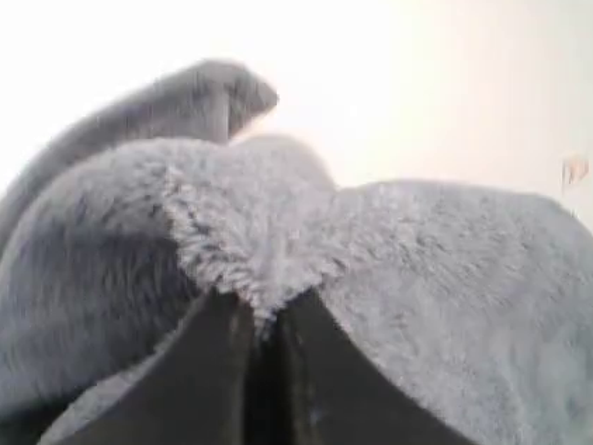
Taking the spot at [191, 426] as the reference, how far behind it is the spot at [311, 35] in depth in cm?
35.2

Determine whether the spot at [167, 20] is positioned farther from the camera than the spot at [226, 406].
Yes.

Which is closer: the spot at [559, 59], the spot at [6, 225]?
spot at [6, 225]

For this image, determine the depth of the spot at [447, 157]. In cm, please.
40.4

